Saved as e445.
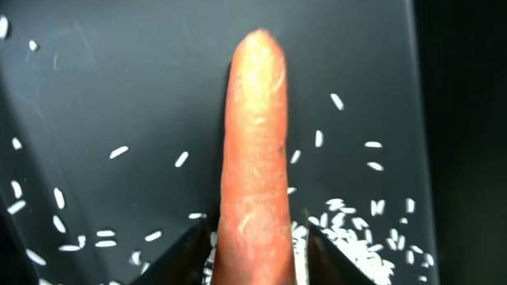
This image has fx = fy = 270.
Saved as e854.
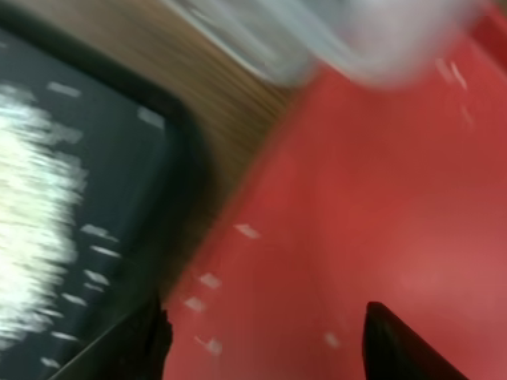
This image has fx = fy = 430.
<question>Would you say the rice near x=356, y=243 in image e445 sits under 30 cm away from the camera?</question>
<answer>Yes</answer>
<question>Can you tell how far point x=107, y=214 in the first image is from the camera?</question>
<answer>10.0 cm</answer>
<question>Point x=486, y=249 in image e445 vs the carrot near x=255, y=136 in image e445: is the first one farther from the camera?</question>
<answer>Yes</answer>
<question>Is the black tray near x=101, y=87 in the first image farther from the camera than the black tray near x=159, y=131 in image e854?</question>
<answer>No</answer>
